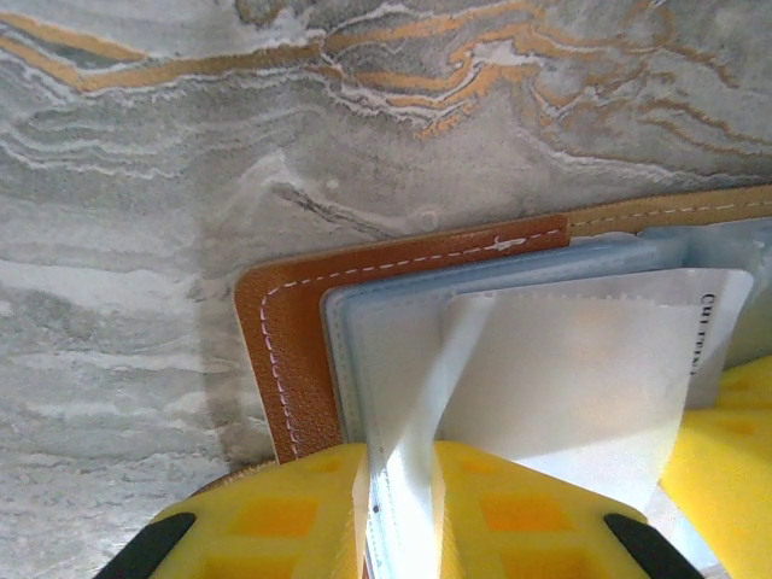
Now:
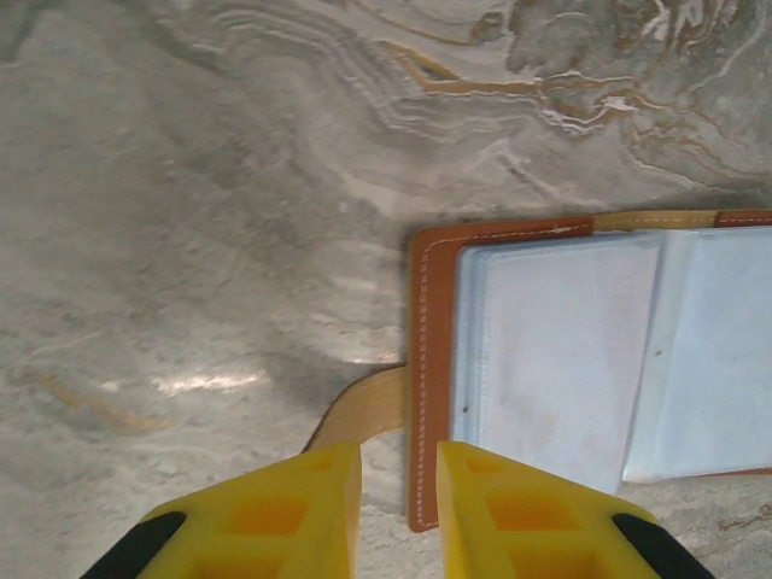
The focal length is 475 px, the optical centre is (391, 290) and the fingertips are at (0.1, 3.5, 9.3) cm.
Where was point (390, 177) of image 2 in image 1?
[71, 250]
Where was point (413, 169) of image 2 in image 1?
[111, 231]
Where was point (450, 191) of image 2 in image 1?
[196, 254]
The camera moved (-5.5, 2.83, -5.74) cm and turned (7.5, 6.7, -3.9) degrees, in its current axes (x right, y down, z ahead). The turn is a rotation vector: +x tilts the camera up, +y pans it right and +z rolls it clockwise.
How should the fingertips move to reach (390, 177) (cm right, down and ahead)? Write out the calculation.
In image 1: (71, 250)
Lens distortion: small
Corrected for the turn = (71, 250) rotated by (-7.5, -6.7, 3.9) degrees = (-13, 286)
Parallax in x = -13 - 390 = -403 px
Pixels from centre = -13 - 391 = -404 px
Depth = (focal length * move right - pixels from centre * move ahead) / parallax = (475 * (-5.5) - (-404) * (-5.74)) / (-403) = (-2612.5 - 2318.96) / (-403) = -4931.46 / (-403) = 12.2 cm
Right of the camera = (x - centre x) * depth / focal length = (390 - 391) * 12.2 / 475 = 0.0 cm
Down from the camera = (y - centre y) * depth / focal length = (177 - 290) * 12.2 / 475 = -2.9 cm
Offset = (right, down, depth) - fingertips = (0.0, -2.9, 12.2) - (0.1, 3.5, 9.3) = (-0.1, -6.4, 2.9) cm
Between the fingers? no
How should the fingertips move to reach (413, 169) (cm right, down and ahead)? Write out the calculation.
In image 1: (111, 231)
Lens distortion: small
Corrected for the turn = (111, 231) rotated by (-7.5, -6.7, 3.9) degrees = (37, 269)
Parallax in x = 37 - 413 = -376 px
Pixels from centre = 37 - 391 = -354 px
Depth = (focal length * move right - pixels from centre * move ahead) / parallax = (475 * (-5.5) - (-354) * (-5.74)) / (-376) = (-2612.5 - 2031.96) / (-376) = -4644.46 / (-376) = 12.4 cm
Right of the camera = (x - centre x) * depth / focal length = (413 - 391) * 12.4 / 475 = 0.6 cm
Down from the camera = (y - centre y) * depth / focal length = (169 - 290) * 12.4 / 475 = -3.2 cm
Offset = (right, down, depth) - fingertips = (0.6, -3.2, 12.4) - (0.1, 3.5, 9.3) = (0.5, -6.7, 3.1) cm
Between the fingers? no
